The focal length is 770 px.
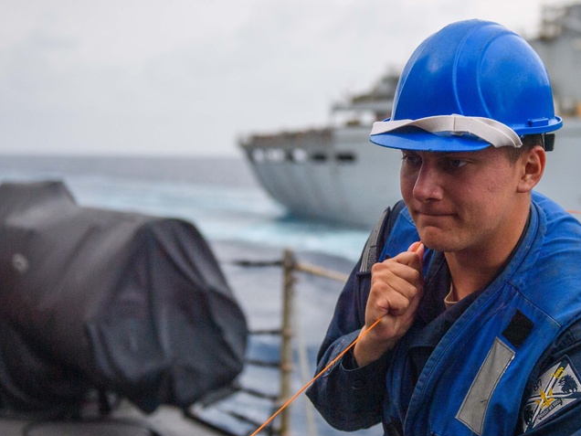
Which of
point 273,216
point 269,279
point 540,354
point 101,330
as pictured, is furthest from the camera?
point 273,216

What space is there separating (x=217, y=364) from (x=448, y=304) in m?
3.24

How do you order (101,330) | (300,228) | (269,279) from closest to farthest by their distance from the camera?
(101,330), (269,279), (300,228)

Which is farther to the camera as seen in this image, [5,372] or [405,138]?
[5,372]

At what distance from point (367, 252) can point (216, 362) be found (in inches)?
120

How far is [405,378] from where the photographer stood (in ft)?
4.75

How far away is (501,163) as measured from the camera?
131 cm

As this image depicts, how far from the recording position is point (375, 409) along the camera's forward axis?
61.4 inches

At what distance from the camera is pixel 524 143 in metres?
1.37

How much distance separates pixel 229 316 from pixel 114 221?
0.93m

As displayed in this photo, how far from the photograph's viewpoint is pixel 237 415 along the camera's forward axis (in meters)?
5.14

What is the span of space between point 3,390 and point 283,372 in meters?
1.82

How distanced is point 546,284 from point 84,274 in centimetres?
358

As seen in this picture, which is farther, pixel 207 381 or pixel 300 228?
pixel 300 228

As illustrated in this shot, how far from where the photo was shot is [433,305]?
1471 mm

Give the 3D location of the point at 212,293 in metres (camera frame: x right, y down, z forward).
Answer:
(-0.46, 0.45, 4.58)

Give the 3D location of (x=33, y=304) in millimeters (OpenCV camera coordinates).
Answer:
(-1550, 524, 4692)

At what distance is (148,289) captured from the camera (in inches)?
175

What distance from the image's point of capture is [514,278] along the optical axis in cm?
131

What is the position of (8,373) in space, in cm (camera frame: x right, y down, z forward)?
(-179, 99, 495)

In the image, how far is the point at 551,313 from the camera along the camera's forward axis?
48.5 inches

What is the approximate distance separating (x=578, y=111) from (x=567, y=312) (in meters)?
26.7

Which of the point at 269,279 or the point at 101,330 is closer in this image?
the point at 101,330
